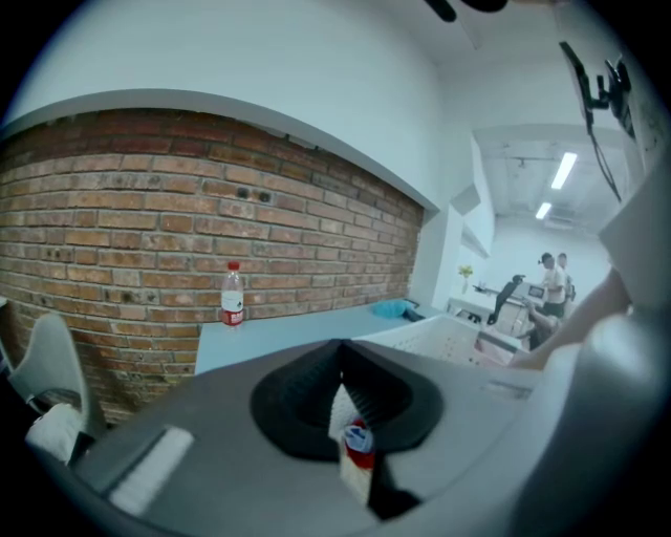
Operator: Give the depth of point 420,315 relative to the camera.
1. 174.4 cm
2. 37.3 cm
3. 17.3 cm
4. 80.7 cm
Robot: 4
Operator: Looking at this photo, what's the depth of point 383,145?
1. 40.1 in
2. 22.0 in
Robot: 2
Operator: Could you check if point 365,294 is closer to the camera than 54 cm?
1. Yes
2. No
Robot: 2
